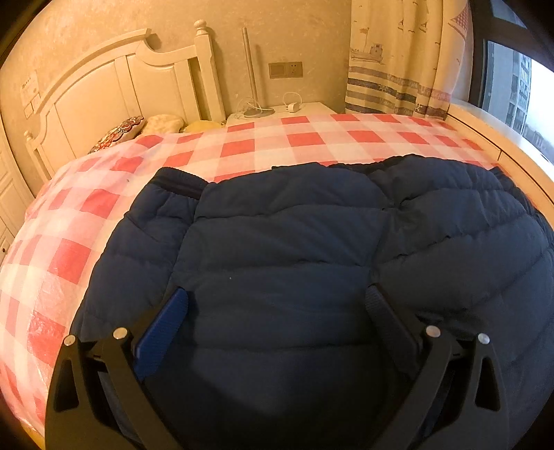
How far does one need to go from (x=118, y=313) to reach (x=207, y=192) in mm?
114

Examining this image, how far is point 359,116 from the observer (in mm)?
406

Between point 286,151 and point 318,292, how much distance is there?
0.816 feet

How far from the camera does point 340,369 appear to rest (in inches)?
3.26

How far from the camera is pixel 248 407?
6.9 cm

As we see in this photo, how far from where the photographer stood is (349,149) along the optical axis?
302mm

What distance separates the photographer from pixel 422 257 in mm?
105

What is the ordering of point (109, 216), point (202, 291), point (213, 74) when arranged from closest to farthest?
1. point (202, 291)
2. point (109, 216)
3. point (213, 74)

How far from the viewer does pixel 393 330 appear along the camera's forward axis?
76mm

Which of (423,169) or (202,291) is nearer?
(202,291)

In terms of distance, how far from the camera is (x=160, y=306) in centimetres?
8.4

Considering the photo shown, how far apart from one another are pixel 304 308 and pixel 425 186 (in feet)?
0.390

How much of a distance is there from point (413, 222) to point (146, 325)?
15.2 centimetres

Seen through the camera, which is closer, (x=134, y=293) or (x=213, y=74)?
(x=134, y=293)

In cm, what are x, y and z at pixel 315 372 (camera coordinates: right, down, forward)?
(1.8, 6.7, 8.2)

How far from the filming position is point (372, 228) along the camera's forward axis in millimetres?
122

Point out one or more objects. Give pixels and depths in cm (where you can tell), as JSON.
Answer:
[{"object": "navy padded jacket", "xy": [312, 260], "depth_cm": 11.6}, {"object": "window", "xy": [512, 90]}, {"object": "checked bed cover", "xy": [242, 145], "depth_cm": 33.6}, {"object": "headboard", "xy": [114, 90]}]

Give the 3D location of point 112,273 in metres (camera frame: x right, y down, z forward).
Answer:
(-0.106, 0.029, 0.106)
